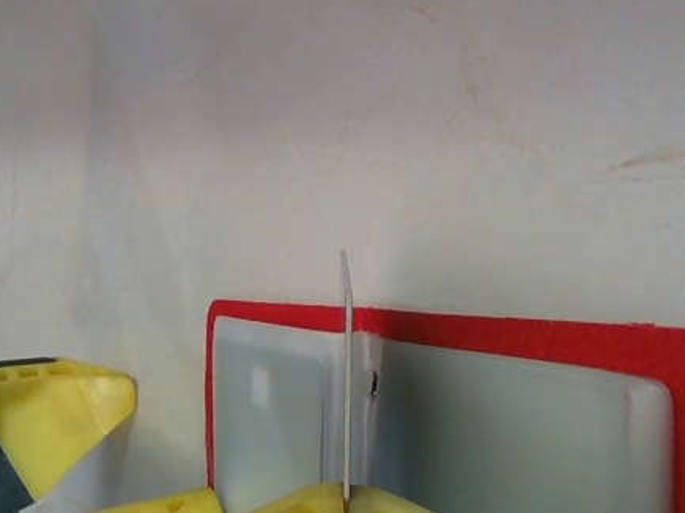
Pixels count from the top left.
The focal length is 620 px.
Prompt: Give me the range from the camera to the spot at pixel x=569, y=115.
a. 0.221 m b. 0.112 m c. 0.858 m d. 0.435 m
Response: b

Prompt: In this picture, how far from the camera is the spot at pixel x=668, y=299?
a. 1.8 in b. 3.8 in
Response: b

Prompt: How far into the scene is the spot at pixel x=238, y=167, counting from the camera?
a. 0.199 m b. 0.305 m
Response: a

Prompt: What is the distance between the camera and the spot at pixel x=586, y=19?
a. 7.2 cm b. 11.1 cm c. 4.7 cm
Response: b

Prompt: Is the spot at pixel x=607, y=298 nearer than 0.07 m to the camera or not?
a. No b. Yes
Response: a

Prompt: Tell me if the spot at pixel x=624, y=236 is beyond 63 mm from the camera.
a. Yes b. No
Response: a

